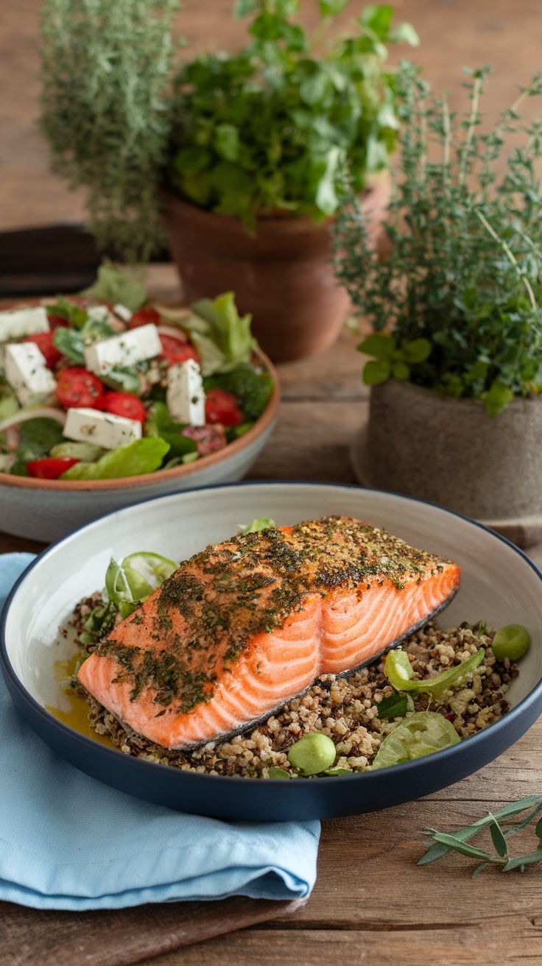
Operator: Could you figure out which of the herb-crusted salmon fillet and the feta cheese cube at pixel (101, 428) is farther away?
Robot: The feta cheese cube.
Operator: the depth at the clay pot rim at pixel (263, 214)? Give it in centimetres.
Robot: ~86.0 cm.
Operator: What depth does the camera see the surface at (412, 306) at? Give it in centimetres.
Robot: ~75.2 cm.
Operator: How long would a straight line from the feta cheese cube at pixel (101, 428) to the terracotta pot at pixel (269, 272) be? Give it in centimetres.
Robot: ~20.1 cm.
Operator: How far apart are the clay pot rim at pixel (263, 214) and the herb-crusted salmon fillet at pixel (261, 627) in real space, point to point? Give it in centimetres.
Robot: ~35.4 cm.
